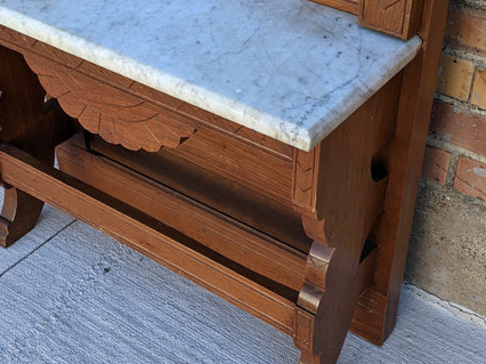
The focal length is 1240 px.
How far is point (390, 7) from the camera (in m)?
1.78
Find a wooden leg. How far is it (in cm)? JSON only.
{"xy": [10, 124], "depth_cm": 233.9}
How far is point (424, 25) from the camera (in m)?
1.82
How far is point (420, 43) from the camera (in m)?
1.82
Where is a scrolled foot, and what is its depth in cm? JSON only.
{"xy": [16, 217], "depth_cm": 238.8}
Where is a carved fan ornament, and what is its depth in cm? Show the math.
Pixel: (111, 108)
Endpoints: (25, 58), (180, 143)
Apparent size = √((180 − 25)² + (143 − 58)²) = 177 px
True size ≈ 28.4 cm
Depth = focal length × true size ÷ apparent size = 1240 × 28.4 ÷ 177 = 199.0 cm
